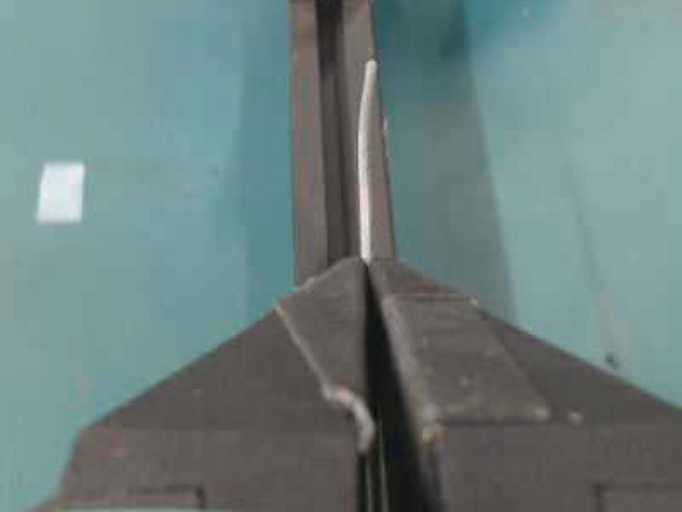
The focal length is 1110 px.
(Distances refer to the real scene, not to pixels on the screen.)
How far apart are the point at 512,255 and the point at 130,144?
100 millimetres

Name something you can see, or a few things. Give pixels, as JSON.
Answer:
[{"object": "wire", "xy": [367, 156]}]

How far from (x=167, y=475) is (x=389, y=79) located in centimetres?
22.4

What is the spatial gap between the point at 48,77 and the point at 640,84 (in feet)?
0.511

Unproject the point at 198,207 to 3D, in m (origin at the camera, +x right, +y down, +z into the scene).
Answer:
(-0.034, -0.012, 0.268)

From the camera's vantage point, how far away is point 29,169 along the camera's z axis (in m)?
0.276

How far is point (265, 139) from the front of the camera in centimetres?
28.0

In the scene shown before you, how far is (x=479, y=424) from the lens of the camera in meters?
0.088

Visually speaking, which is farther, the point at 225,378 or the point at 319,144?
the point at 319,144

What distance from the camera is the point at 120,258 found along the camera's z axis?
260 millimetres

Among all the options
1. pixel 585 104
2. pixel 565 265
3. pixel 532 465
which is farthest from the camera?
pixel 585 104

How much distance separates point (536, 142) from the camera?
0.278m

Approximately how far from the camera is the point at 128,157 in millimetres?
278

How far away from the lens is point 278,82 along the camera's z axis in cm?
29.2

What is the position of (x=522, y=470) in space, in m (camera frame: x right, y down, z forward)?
(0.013, 0.016, 0.082)

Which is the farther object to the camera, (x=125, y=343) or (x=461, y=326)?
(x=125, y=343)

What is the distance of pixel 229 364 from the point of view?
10.1cm

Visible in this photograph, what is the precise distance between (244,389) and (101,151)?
7.71 inches
